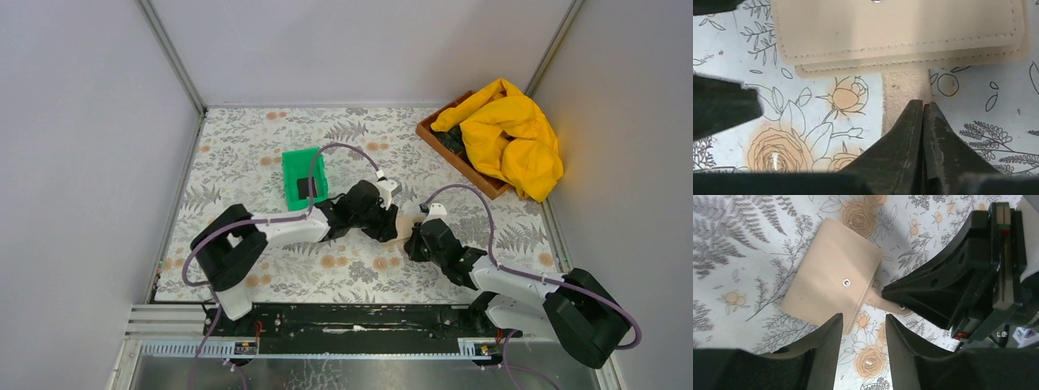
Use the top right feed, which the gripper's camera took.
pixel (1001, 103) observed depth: 0.143 meters
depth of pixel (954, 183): 0.072 meters
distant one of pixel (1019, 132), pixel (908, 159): pixel (1019, 132)
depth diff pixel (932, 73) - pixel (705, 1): 0.027 meters
